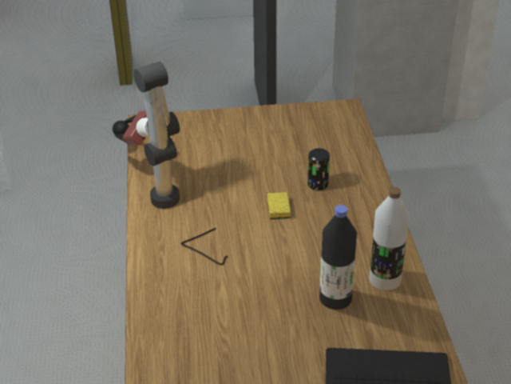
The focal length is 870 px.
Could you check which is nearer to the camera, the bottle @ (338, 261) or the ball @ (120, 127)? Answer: The bottle
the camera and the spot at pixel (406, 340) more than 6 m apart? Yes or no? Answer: No
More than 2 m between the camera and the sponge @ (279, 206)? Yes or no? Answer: Yes
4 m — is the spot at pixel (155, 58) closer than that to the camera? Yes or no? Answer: No
